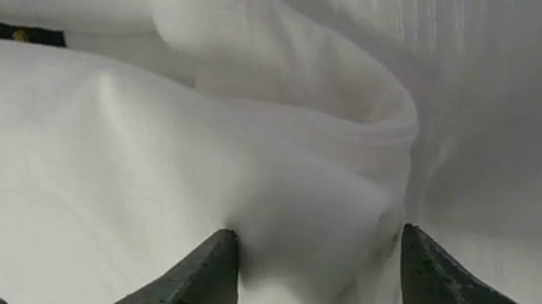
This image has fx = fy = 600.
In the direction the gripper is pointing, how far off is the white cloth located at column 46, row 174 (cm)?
2.3 centimeters
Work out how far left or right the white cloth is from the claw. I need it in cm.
left: 7.7 centimeters
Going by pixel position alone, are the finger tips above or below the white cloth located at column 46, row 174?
below
